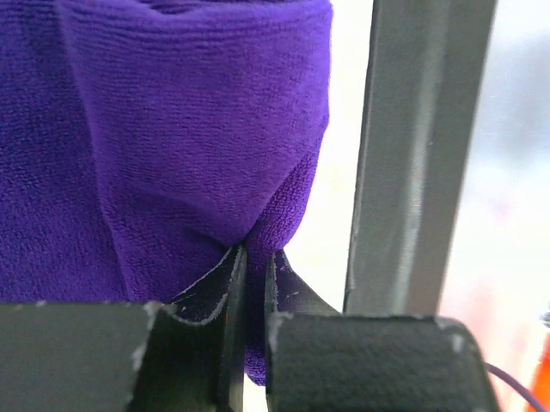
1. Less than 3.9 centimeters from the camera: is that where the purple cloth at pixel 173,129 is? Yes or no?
No.
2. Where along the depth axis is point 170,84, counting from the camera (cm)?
8.8
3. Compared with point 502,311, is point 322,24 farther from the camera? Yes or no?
No.
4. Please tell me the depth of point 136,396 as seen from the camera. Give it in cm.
3.2
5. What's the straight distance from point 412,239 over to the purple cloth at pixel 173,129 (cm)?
20.7
